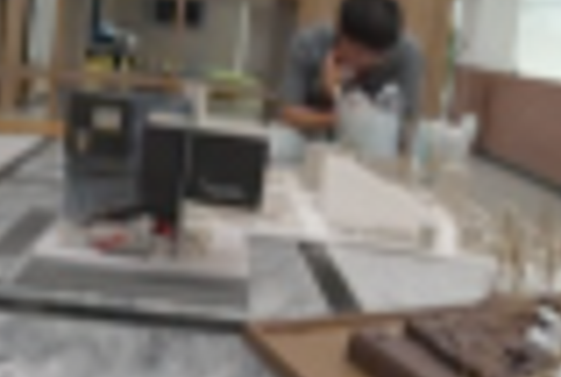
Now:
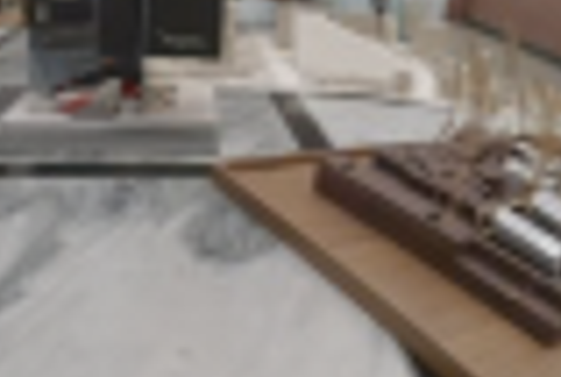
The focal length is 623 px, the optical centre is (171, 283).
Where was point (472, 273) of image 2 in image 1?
out of view
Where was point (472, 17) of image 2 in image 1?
[488, 151]
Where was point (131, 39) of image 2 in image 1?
[172, 184]
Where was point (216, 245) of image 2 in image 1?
out of view
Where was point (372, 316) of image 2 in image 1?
out of view
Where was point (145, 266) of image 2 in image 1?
out of view
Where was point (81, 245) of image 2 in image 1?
out of view
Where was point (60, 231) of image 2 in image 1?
out of view
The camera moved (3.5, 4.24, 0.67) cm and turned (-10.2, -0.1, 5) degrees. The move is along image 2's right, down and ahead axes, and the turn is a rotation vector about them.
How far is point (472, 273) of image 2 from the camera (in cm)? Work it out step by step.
Same point in image 1: out of view, so can't triangulate
Estimated depth ≈ 44.5 cm
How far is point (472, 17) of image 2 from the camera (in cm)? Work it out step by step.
Same point in image 1: (488, 151)
Lens distortion: too large to triangulate
Estimated depth ≈ 620.4 cm
